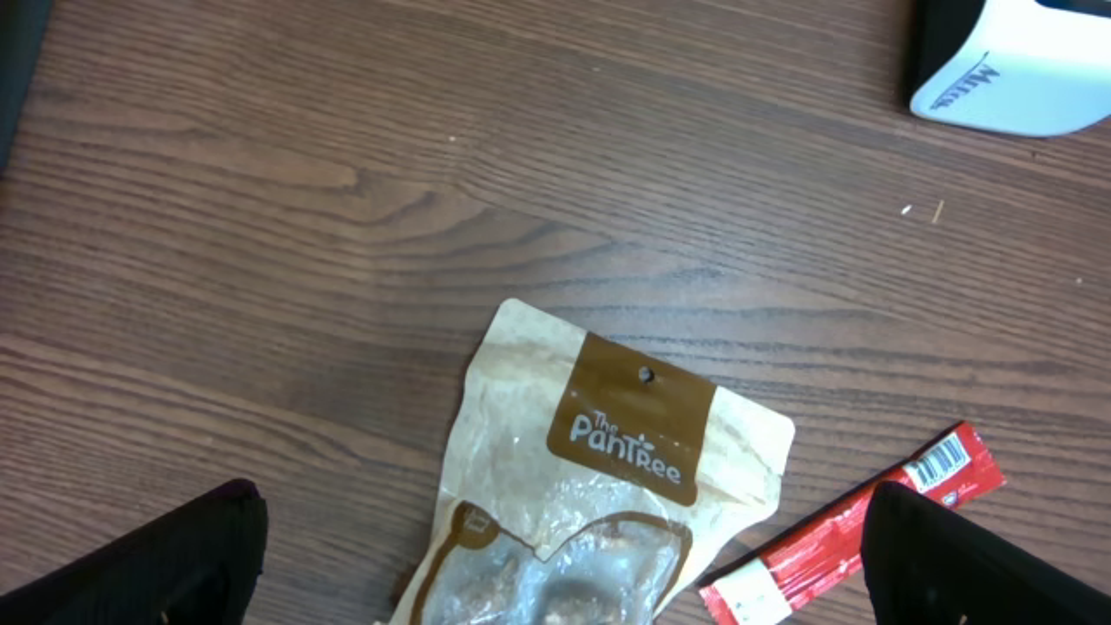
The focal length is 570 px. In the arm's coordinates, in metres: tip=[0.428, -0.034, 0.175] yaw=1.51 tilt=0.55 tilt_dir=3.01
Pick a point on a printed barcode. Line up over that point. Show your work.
Printed barcode: pixel (931, 469)
Going straight down, the gripper lands at: (540, 423)
Error right in the picture ≈ 0.192 m
Error up in the picture ≈ -0.023 m
Picture right, in the arm's axes = (cos(yaw), sin(yaw)) = (cos(1.51), sin(1.51)) = (0.061, 0.998)
Picture up, in the arm's axes = (-sin(yaw), cos(yaw)) = (-0.998, 0.061)
Move = error right × picture right + error up × picture up = 0.192 × (0.061, 0.998) + (-0.023) × (-0.998, 0.061) = (0.035, 0.190) m
Goal = tip + move = (0.428, -0.034) + (0.035, 0.190) = (0.463, 0.156) m
Distance to move = √(0.035² + 0.190²) = 0.193 m
Lined up before moving (within 0.02 m)? 0.193 ≥ 0.02, so no
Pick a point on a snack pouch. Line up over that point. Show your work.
Snack pouch: pixel (615, 460)
Going straight down, the gripper lands at: (540, 423)
Error right in the picture ≈ 0.033 m
Error up in the picture ≈ -0.016 m
Picture right, in the arm's axes = (cos(yaw), sin(yaw)) = (cos(1.51), sin(1.51)) = (0.061, 0.998)
Picture up, in the arm's axes = (-sin(yaw), cos(yaw)) = (-0.998, 0.061)
Move = error right × picture right + error up × picture up = 0.033 × (0.061, 0.998) + (-0.016) × (-0.998, 0.061) = (0.018, 0.032) m
Goal = tip + move = (0.428, -0.034) + (0.018, 0.032) = (0.446, -0.002) m
Distance to move = √(0.018² + 0.032²) = 0.037 m
Lined up before moving (within 0.02 m)? 0.037 ≥ 0.02, so no
